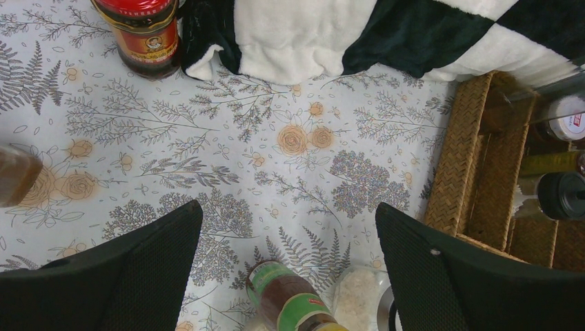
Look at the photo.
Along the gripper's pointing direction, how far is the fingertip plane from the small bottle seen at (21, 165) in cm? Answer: 8.7 cm
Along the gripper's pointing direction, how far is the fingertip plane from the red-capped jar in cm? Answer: 15.2 cm
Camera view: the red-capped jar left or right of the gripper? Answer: left
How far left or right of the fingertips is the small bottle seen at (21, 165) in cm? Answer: left by 23.9 cm
